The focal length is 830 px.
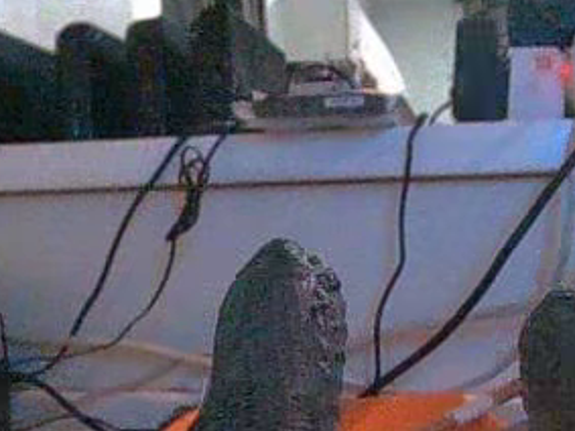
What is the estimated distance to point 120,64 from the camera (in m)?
0.708

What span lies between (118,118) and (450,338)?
1.106 ft

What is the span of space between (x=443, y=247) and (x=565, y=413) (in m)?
0.472

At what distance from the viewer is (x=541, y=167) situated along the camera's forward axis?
530mm

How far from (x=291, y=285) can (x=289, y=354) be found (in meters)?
0.012

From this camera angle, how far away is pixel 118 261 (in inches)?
24.59

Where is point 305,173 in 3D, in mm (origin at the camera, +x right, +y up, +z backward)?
(14, 28, -579)

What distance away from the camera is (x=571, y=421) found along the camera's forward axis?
0.079 m

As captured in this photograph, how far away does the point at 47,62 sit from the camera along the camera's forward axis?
0.740 metres

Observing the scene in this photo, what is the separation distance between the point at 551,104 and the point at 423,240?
0.146 metres

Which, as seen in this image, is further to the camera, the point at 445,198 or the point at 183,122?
the point at 183,122

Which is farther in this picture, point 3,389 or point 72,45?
point 72,45

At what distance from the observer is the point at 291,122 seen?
1.844 ft

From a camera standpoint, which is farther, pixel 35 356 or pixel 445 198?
pixel 35 356

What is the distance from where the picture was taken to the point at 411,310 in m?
0.552

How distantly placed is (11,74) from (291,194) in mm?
286

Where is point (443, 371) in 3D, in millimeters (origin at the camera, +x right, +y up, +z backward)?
(107, -107, -545)

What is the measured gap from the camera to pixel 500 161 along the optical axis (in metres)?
0.540

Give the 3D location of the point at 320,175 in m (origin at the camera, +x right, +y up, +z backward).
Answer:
(0.024, 0.027, -0.576)

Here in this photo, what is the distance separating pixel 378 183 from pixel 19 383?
30.6 centimetres

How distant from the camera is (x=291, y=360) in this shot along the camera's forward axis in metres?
0.076
